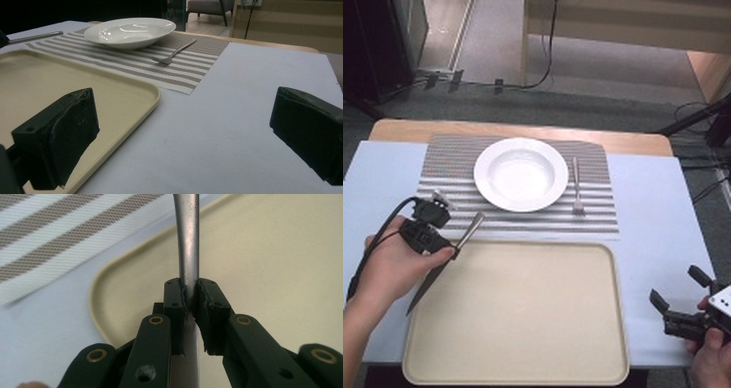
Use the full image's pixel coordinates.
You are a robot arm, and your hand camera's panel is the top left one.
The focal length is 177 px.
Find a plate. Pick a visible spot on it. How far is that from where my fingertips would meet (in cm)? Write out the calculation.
Where the fingertips would meet: at (184, 107), depth ~ 11.2 cm
Plate: at (129, 32), depth ~ 47.3 cm
Ahead = object depth - fingertip depth = 47.3 - 11.2 = 36.1 cm
Right of the fingertips ~ -12.0 cm
Down from the fingertips ~ -17.9 cm
Total distance = sqrt(ahead**2 + right**2 + down**2) = sqrt(36.1**2 + (-12.0)**2 + (-17.9)**2) = 42.0 cm
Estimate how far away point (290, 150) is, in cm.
16.8
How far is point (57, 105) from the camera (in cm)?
6.8
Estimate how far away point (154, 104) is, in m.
0.21
